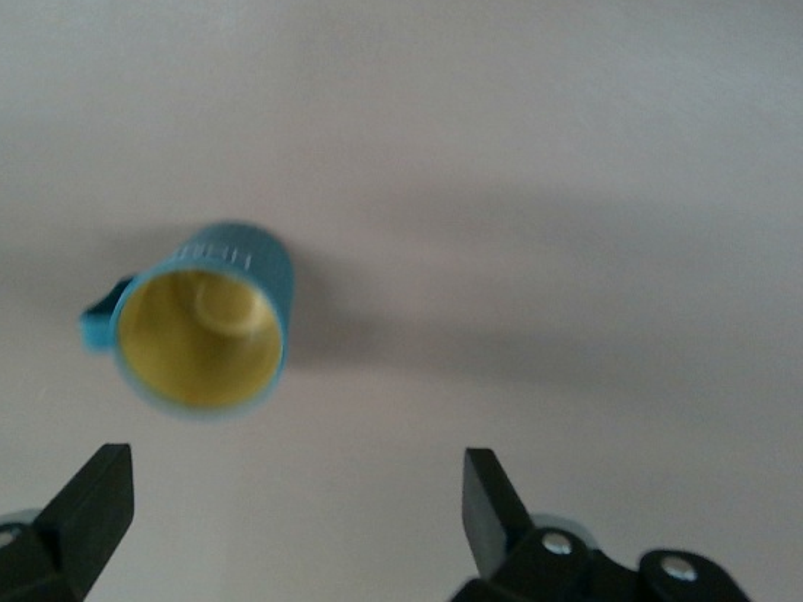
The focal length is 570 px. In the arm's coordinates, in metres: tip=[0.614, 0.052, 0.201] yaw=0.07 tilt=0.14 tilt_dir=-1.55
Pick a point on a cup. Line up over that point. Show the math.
Cup: pixel (193, 328)
Spot straight below the gripper: (322, 267)
Gap right in the picture ≈ -0.081 m
Gap up in the picture ≈ -0.034 m
Picture right, in the arm's axes = (cos(yaw), sin(yaw)) = (cos(0.07), sin(0.07)) = (0.998, 0.070)
Picture up, in the arm's axes = (-sin(yaw), cos(yaw)) = (-0.070, 0.998)
Move = gap right × picture right + gap up × picture up = -0.081 × (0.998, 0.070) + (-0.034) × (-0.070, 0.998) = (-0.078, -0.040) m
Goal = tip + move = (0.614, 0.052) + (-0.078, -0.040) = (0.536, 0.012) m
Length of the move = √((-0.078)² + (-0.040)²) = 0.088 m
Lined up before moving (within 0.02 m)? 0.088 ≥ 0.02, so no
